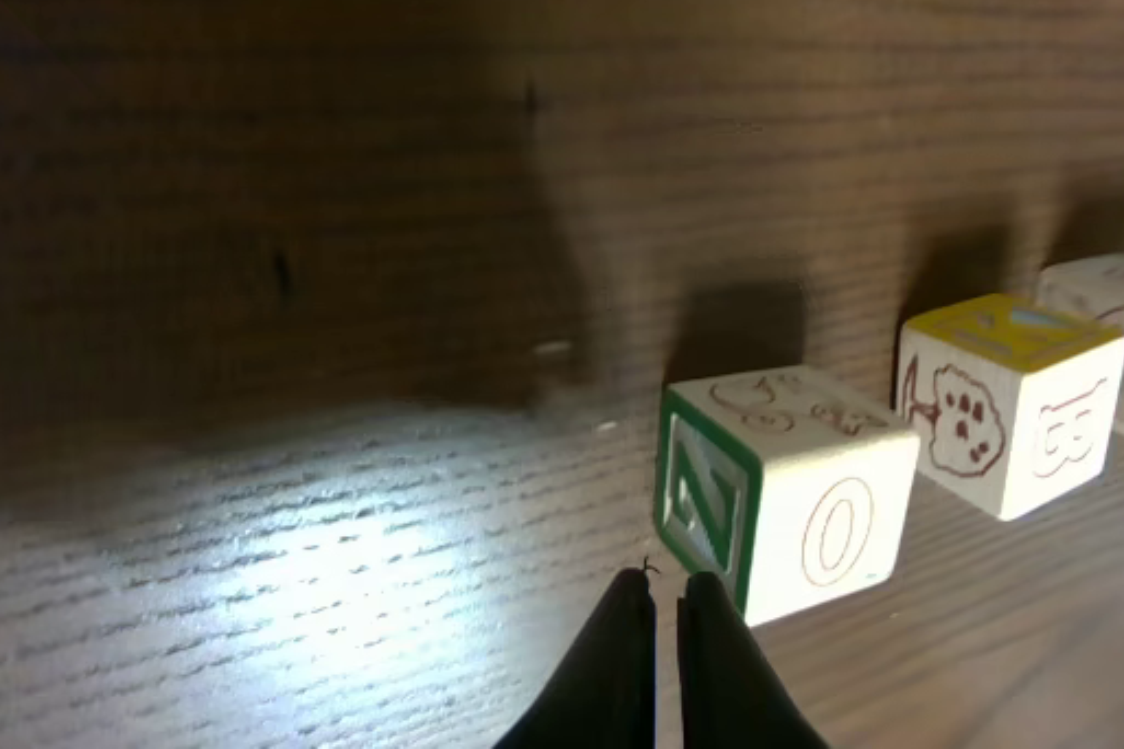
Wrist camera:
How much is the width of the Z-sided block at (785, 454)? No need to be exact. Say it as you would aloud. Forty-two millimetres
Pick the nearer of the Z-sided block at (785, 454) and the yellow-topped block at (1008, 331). The Z-sided block
